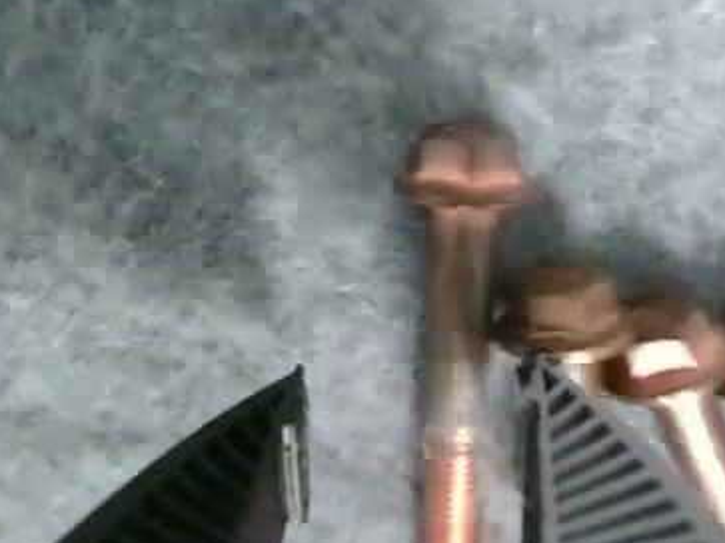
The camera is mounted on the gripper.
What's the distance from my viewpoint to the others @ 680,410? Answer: Approximately 5.5 in.
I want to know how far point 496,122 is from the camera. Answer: Approximately 5.5 in.
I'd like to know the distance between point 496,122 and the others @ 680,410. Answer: Approximately 2.1 in.
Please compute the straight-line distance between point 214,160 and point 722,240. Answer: Approximately 3.2 in.
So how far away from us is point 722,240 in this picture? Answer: Approximately 5.8 in.
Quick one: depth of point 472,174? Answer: Approximately 4.9 in.
